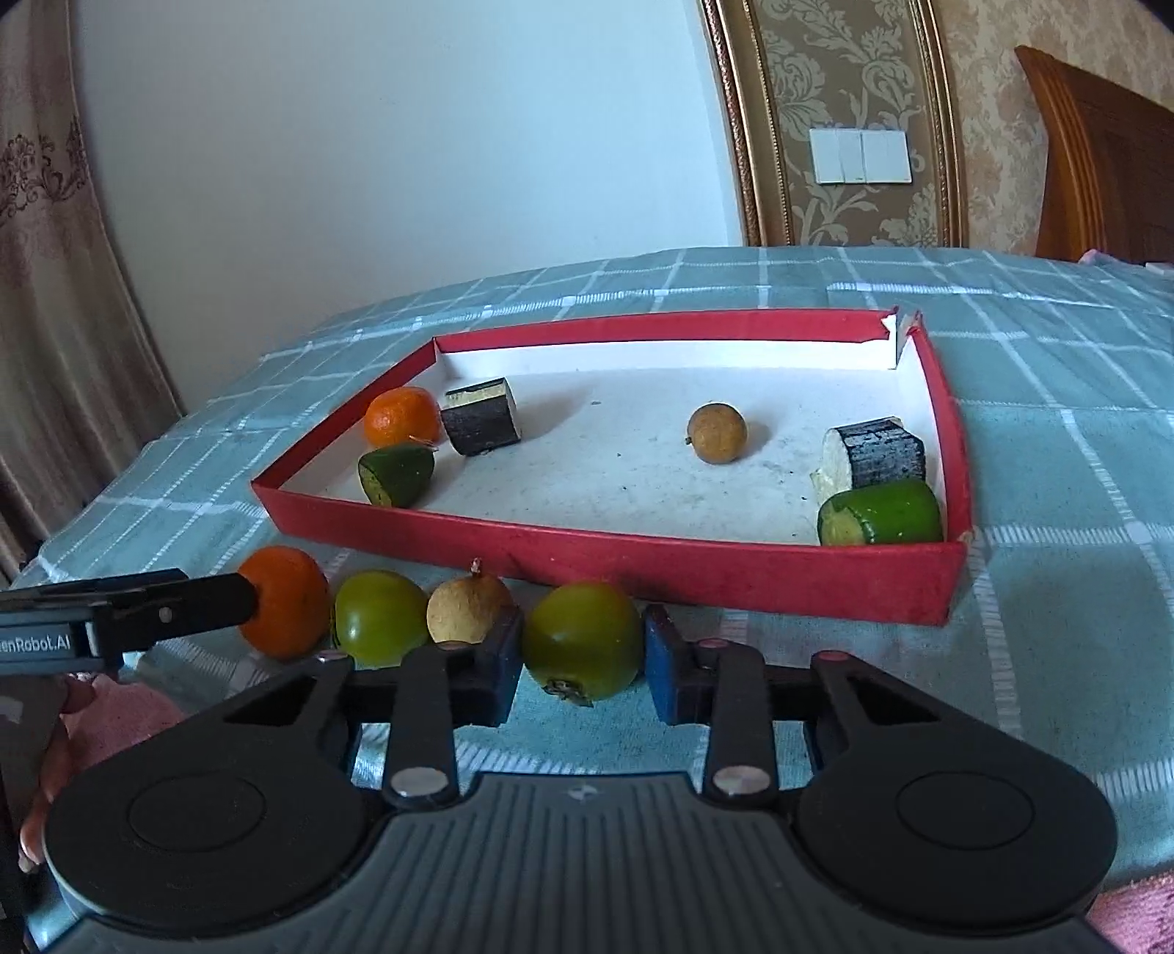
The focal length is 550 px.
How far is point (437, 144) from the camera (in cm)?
75.4
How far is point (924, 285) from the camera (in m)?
0.385
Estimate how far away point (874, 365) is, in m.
0.270
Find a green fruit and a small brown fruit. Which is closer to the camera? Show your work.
Green fruit: pixel (585, 634), depth ~ 12.9 cm
Small brown fruit: pixel (719, 432), depth ~ 22.3 cm
Compare the depths: 12.9 < 22.3
Closer: green fruit
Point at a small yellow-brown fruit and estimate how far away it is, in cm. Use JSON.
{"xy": [462, 607], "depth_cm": 16.5}
